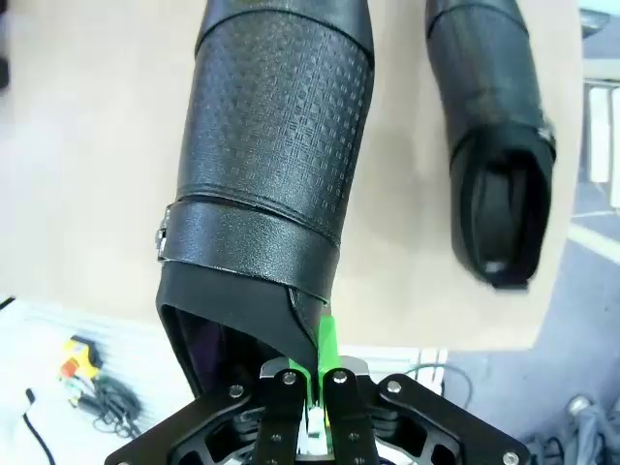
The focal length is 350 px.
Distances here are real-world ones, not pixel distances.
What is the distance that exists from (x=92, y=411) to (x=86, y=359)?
0.277 m

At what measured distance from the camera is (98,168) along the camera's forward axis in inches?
13.63

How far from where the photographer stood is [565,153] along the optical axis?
0.252m

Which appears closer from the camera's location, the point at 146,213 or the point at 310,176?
the point at 310,176

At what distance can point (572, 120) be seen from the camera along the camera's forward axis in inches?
9.40

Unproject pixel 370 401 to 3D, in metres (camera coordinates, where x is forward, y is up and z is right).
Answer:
(0.107, -0.054, 0.020)

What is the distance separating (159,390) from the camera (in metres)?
0.715

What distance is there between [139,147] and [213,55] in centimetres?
25.5

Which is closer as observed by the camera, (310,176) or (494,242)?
(310,176)

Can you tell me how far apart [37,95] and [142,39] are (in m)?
0.187

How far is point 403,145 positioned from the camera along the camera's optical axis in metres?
0.283

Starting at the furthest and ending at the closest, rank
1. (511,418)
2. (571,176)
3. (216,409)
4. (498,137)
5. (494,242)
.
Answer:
(511,418), (571,176), (494,242), (498,137), (216,409)

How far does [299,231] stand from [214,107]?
53 mm

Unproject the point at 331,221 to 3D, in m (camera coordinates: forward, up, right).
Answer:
(0.124, 0.006, 0.008)

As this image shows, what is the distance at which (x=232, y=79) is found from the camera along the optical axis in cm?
11.3

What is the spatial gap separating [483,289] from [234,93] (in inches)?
12.14

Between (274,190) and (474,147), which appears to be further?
(474,147)

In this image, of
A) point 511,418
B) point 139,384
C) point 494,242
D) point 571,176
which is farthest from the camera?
point 511,418

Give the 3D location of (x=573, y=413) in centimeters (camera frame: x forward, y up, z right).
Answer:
(138.8, -97.1, 147.5)

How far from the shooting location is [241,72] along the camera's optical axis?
0.367ft

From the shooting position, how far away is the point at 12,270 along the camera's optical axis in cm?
46.5

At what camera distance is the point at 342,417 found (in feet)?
0.300

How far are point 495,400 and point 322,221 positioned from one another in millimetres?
1865
